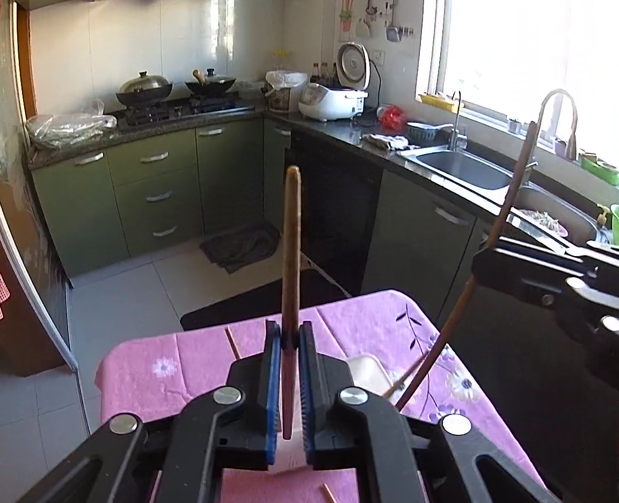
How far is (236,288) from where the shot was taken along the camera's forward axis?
5.598 ft

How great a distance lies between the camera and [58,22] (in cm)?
111.9

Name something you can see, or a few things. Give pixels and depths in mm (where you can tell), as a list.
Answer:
- white holder [369, 372]: 334 mm
- sink [463, 168]: 1279 mm
- brown wooden chopstick [292, 243]

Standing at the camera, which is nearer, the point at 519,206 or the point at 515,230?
the point at 515,230

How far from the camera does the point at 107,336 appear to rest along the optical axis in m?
1.33

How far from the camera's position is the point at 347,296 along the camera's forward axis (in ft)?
5.28

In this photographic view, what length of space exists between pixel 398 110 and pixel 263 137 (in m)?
0.76

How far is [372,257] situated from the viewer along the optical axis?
4.463 feet

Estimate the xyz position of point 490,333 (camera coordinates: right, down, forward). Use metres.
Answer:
(0.604, 0.269, 0.956)

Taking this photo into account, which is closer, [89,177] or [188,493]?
[188,493]

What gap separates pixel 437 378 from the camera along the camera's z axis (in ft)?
1.62

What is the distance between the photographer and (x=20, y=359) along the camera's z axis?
0.97m

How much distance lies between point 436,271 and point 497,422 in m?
0.72

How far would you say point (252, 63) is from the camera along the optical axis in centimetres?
201.6

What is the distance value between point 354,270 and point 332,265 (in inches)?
6.67

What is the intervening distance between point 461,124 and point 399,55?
54.1cm

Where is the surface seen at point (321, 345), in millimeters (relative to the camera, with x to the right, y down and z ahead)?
(21, 159, 546)

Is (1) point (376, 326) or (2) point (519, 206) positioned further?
(2) point (519, 206)
